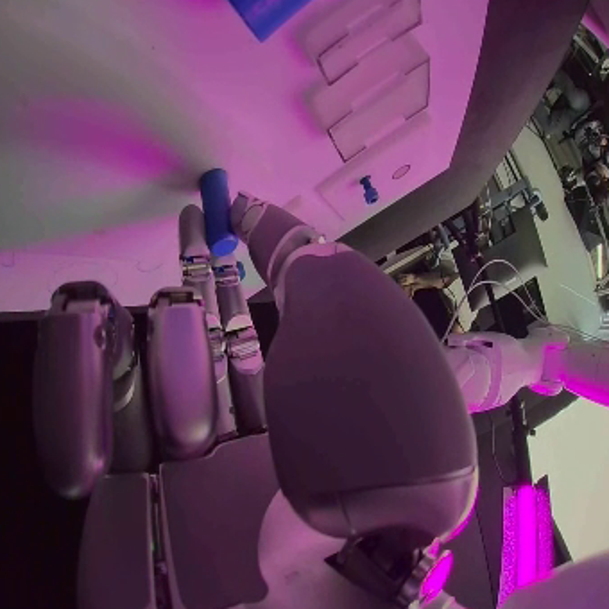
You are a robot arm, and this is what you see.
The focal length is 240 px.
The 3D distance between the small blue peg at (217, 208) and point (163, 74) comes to 6.2 cm.
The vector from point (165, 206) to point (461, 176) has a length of 45.5 cm.
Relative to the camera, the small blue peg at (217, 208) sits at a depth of 12.1 cm.
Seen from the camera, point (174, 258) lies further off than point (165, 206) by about 6.0 cm.
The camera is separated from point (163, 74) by 6.8 cm.
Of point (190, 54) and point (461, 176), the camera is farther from point (461, 176).
